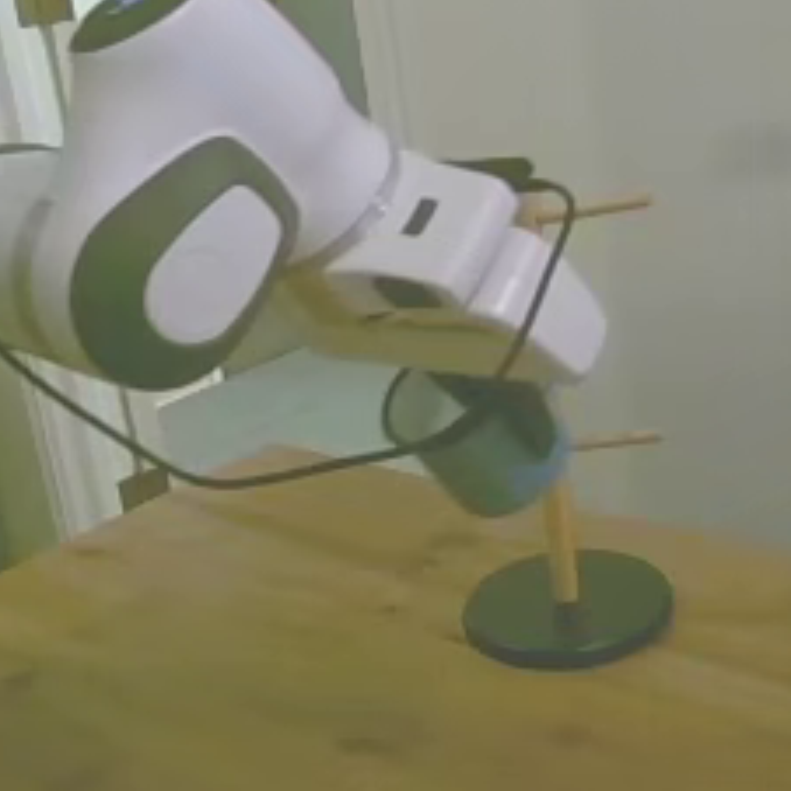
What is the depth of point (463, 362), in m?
0.690
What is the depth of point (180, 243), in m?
0.542
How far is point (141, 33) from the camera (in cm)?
54.5
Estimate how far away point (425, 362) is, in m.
0.712
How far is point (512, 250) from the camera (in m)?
0.628
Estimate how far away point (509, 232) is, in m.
0.633
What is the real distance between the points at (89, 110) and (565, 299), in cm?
22.8
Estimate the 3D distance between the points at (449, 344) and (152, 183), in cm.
19.1
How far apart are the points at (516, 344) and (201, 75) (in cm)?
19.5
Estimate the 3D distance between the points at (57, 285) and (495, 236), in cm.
19.1
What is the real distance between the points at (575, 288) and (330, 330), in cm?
15.6
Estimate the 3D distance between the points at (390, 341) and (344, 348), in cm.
4.5
